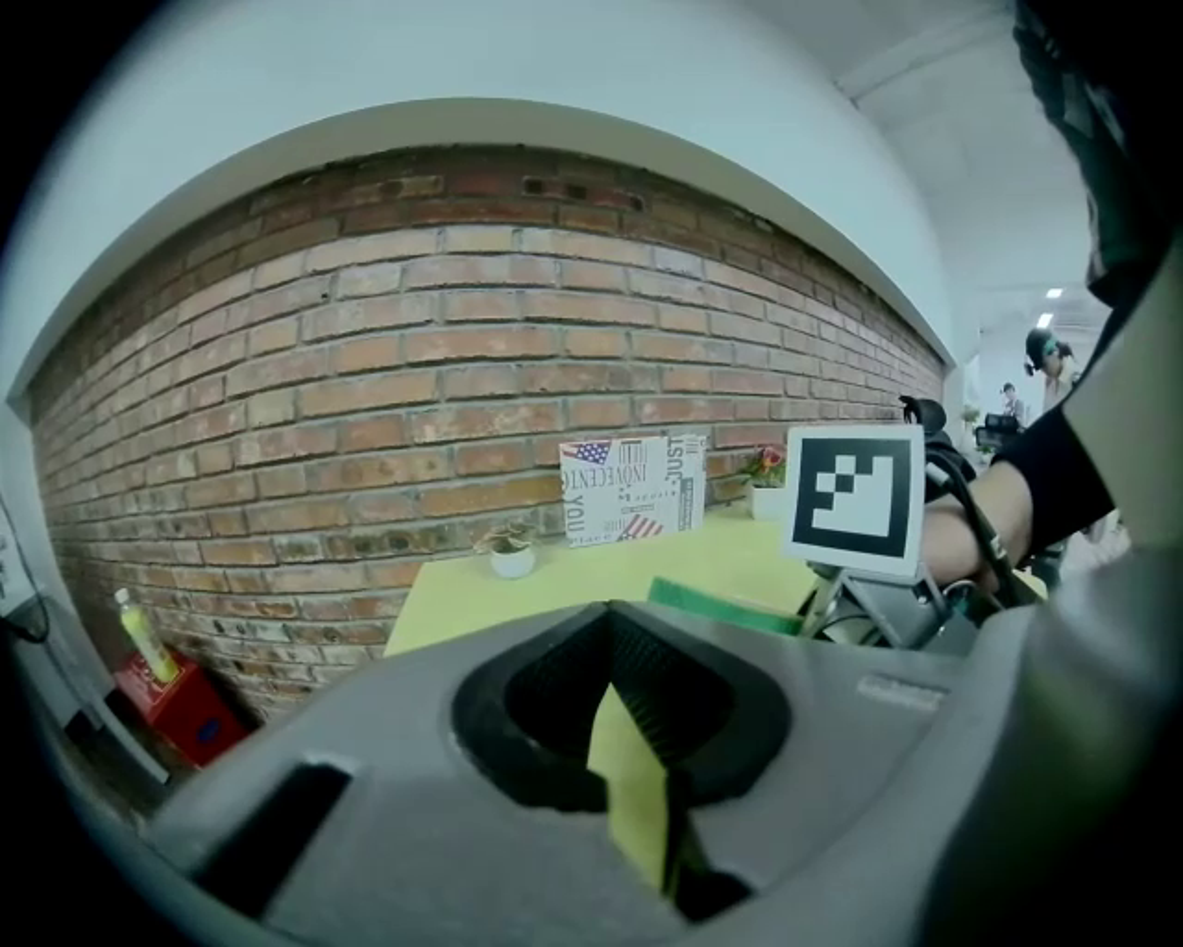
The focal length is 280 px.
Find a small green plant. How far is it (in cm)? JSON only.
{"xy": [511, 537], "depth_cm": 34.5}
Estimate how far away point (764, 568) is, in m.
0.345
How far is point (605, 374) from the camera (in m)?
0.455
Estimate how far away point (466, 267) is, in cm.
35.2
